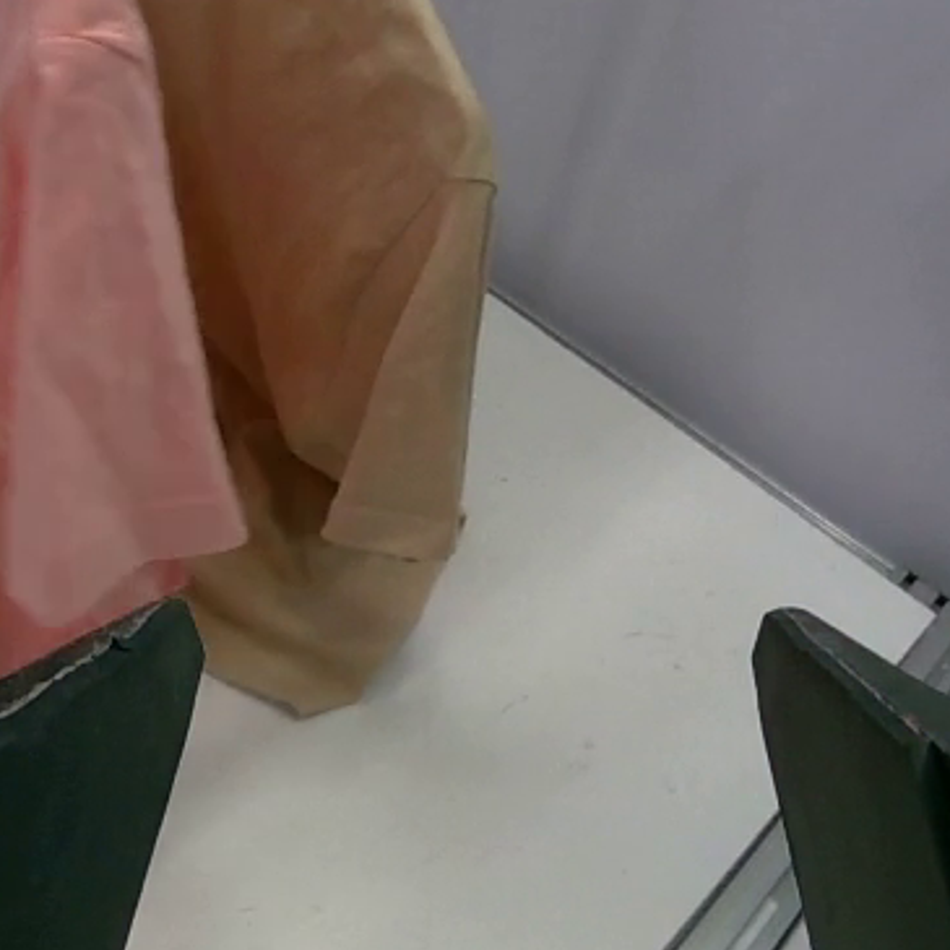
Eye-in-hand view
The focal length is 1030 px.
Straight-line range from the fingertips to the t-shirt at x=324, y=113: 16.8 inches.
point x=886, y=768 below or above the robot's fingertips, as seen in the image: Below.
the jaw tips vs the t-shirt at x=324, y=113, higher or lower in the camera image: Lower.
